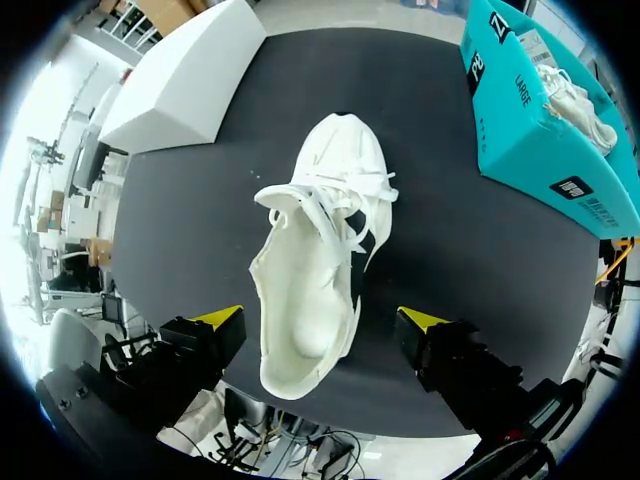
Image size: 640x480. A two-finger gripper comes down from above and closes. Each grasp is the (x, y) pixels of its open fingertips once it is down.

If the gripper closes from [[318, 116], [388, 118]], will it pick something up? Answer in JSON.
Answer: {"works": false, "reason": "slips"}

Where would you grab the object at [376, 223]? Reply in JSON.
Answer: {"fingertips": [[247, 220], [381, 247]]}

